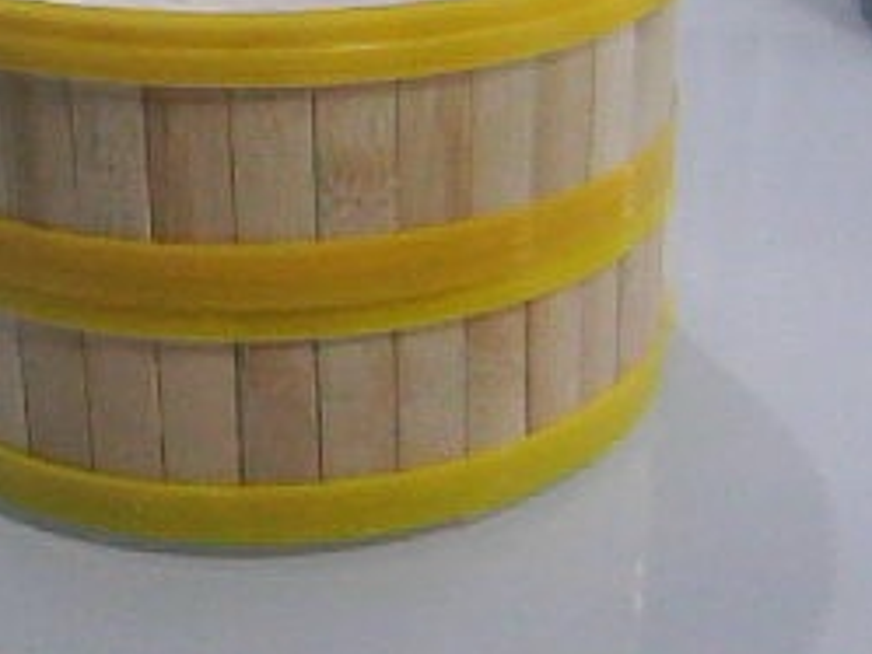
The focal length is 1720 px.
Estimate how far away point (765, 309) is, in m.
0.518
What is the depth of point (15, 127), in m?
0.374
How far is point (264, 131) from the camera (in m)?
0.363
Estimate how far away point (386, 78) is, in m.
0.363
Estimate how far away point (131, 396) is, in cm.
38.9
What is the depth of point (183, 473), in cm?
39.3
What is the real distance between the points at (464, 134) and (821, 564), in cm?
13.2
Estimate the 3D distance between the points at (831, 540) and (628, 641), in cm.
6.4
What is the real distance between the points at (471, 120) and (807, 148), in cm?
29.5
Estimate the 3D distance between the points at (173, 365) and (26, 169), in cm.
5.4
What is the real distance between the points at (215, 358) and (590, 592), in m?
0.100
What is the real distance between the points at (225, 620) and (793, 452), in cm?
15.6
